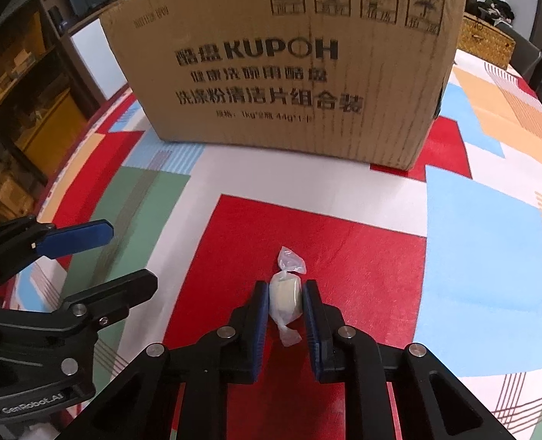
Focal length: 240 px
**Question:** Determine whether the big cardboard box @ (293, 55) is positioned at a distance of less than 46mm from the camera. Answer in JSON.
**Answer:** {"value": false}

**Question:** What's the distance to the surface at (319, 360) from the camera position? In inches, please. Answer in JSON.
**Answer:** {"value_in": 2.7}

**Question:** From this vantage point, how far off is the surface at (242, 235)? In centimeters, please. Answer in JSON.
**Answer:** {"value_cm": 15.7}

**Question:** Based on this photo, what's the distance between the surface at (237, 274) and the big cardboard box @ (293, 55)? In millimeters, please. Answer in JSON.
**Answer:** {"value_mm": 132}

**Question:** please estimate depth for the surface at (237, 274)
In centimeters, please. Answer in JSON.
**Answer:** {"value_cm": 14.4}

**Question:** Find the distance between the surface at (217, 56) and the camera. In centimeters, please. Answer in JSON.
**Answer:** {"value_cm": 11.5}

